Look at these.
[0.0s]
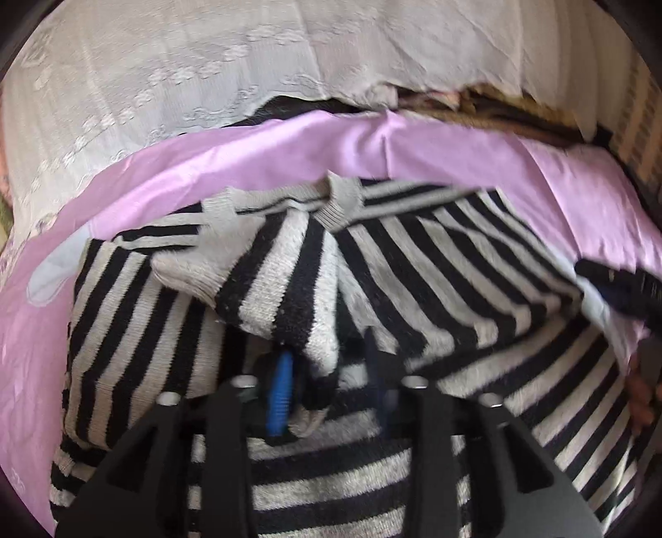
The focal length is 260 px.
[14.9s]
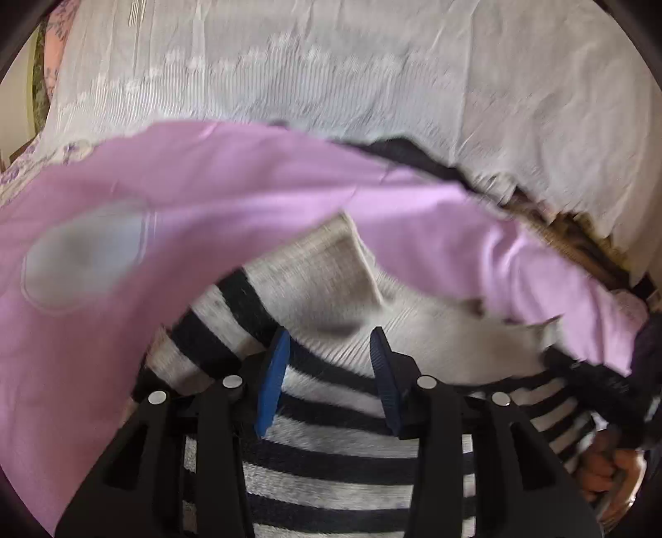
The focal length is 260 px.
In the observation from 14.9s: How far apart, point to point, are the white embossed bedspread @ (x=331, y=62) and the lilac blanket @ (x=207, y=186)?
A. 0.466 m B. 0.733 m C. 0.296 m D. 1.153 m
C
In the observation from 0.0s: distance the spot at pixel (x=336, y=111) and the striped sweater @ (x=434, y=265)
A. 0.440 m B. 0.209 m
A
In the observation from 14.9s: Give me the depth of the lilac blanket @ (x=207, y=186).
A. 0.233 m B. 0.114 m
A
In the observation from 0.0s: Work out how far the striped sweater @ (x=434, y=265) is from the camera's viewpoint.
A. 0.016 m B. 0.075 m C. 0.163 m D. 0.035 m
C
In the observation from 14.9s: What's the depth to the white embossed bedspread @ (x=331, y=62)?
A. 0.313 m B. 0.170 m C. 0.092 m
A
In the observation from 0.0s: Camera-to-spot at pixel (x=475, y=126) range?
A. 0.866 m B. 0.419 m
B
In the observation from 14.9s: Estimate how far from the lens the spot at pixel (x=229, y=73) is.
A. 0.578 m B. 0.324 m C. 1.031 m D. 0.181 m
B
